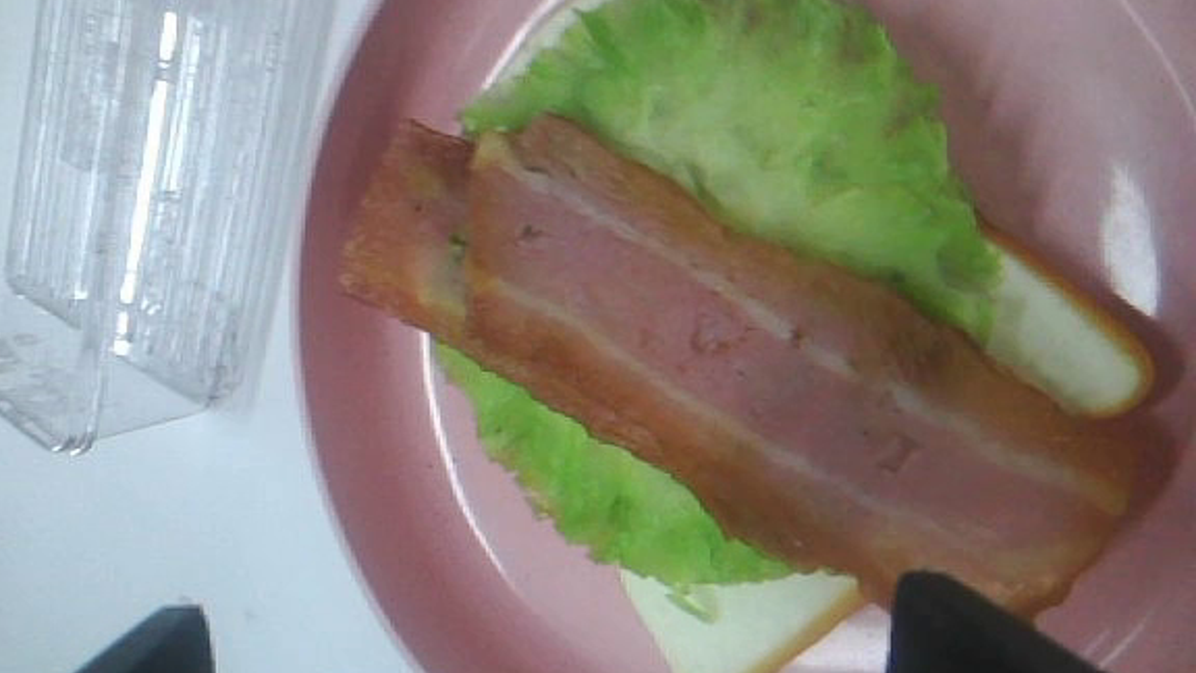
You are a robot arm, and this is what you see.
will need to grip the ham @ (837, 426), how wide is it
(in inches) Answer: Around 2 in, I'd say.
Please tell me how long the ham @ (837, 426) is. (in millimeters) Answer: Roughly 154 mm.
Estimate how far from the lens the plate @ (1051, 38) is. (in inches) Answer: Estimated at 7 in.
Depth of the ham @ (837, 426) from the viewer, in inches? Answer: It's about 7 in away.
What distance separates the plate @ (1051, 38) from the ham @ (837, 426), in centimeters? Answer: About 7 cm apart.
